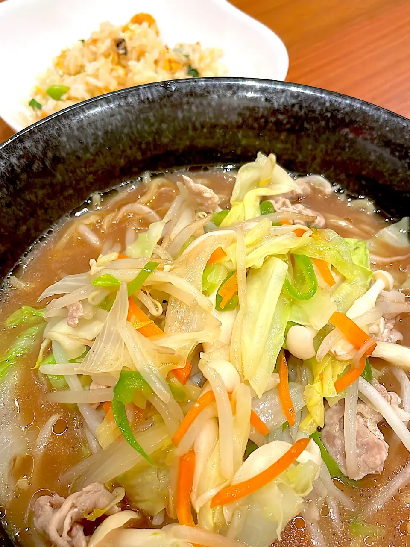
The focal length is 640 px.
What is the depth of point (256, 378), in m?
0.243
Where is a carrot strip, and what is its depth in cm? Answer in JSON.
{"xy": [259, 477], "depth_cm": 22.9}
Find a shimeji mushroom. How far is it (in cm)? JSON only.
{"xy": [364, 308], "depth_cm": 27.0}
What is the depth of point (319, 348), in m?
0.257
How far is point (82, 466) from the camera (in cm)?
25.0
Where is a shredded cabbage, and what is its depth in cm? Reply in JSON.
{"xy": [263, 322], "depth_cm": 25.4}
